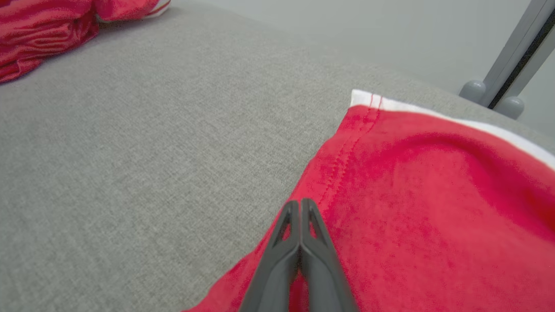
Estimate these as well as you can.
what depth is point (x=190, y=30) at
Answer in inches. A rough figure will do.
~11in
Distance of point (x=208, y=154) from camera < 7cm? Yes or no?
no
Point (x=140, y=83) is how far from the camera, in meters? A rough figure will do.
~0.21m
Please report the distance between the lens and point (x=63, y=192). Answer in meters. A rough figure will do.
~0.14m
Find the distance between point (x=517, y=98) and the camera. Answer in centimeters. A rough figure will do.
~42cm
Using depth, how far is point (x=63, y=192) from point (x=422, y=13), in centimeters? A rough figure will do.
~57cm
